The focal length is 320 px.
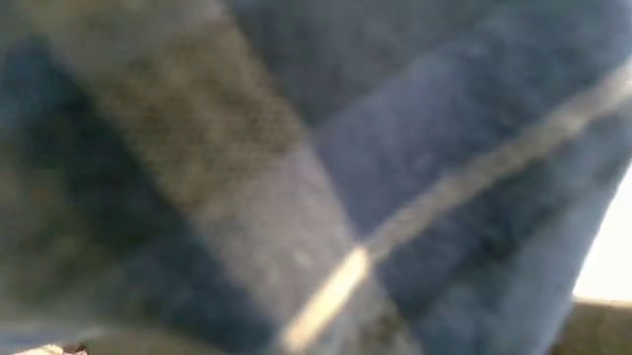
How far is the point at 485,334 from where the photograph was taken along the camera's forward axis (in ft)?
0.13

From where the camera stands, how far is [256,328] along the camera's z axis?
35mm

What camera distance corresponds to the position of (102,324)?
0.04 metres

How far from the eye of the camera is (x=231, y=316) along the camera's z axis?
0.116ft

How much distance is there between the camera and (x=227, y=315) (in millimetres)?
35
